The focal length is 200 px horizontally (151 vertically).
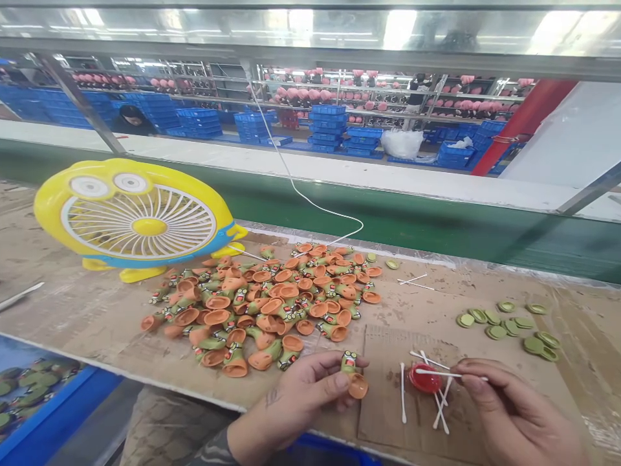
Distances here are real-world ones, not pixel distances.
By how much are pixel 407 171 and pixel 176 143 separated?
4.441ft

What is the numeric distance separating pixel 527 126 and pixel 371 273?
1938mm

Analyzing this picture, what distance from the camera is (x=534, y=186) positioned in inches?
34.04

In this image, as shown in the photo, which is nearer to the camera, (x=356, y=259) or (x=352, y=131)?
(x=356, y=259)

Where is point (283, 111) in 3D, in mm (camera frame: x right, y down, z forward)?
(-625, -3824, 4940)

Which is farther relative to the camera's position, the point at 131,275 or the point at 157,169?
the point at 131,275

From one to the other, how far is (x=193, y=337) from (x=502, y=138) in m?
2.088

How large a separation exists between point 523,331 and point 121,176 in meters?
0.723

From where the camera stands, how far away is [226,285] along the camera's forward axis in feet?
1.165

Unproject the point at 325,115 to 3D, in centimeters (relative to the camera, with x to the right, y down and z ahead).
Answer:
(22.2, -222.3, 291.3)

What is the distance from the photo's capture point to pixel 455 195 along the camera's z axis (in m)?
0.775

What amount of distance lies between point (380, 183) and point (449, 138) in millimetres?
5345

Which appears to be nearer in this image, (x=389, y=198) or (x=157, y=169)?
(x=157, y=169)

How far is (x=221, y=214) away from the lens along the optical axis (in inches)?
16.46

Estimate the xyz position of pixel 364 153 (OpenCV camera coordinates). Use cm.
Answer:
(89.7, -172.1, 324.7)

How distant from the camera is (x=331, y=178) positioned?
89.3 centimetres

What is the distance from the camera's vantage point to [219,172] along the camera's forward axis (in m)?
0.962

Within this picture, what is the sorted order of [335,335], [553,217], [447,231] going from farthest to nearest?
1. [553,217]
2. [447,231]
3. [335,335]

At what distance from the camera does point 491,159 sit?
58.06 inches

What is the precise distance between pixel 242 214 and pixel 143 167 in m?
0.329

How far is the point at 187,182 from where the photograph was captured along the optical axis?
0.363m

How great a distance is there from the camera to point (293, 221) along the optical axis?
2.025 ft

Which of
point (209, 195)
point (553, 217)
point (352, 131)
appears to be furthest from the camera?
point (352, 131)
